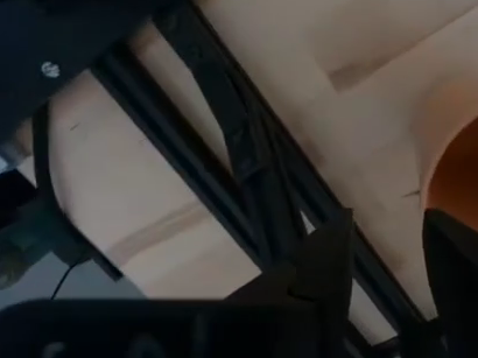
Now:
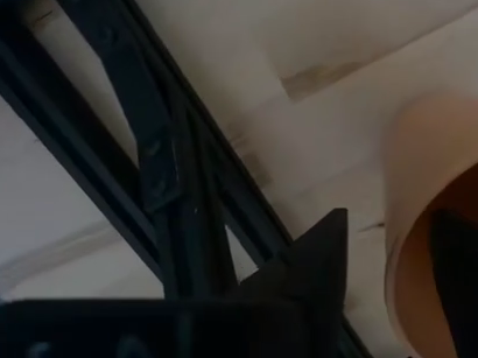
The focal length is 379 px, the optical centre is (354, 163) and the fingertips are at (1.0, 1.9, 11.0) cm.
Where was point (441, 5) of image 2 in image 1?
out of view
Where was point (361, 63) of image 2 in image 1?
[392, 55]
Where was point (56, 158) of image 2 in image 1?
[160, 151]
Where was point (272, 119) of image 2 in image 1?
[322, 109]
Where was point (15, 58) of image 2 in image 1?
[129, 78]
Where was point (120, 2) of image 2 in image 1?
[202, 27]
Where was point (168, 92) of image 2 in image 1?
[242, 92]
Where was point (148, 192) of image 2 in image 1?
[237, 167]
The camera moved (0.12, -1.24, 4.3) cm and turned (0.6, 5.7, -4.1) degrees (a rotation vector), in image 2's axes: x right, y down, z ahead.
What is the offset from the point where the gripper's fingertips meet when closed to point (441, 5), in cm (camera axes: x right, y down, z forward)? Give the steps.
Same point in image 1: out of view, so can't triangulate
Depth ≈ 19.3 cm
Right of the camera = (x − centre x) × depth ÷ focal length = (441 − 354) × 19.3 ÷ 379 = 4.4 cm
Down from the camera = (y − centre y) × depth ÷ focal length = (5 − 163) × 19.3 ÷ 379 = -8.0 cm
Offset = (right, down, depth) − fingertips = (4.4, -8.0, 19.3) − (1.0, 1.9, 11.0) = (3.4, -9.9, 8.3) cm
Between the fingers? no
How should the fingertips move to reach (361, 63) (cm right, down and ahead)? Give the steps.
Same point in image 1: (392, 55)
Lens distortion: small
Without the rotation = (392, 55) rotated by (-0.6, -5.7, 4.1) degrees = (362, 62)
Disparity in x = 362 − 361 = 1 px, too small to triangulate
Depth ≈ 20.2 cm
Right of the camera = (x − centre x) × depth ÷ focal length = (361 − 354) × 20.2 ÷ 379 = 0.4 cm
Down from the camera = (y − centre y) × depth ÷ focal length = (63 − 163) × 20.2 ÷ 379 = -5.3 cm
Offset = (right, down, depth) − fingertips = (0.4, -5.3, 20.2) − (1.0, 1.9, 11.0) = (-0.6, -7.2, 9.2) cm
Between the fingers? no
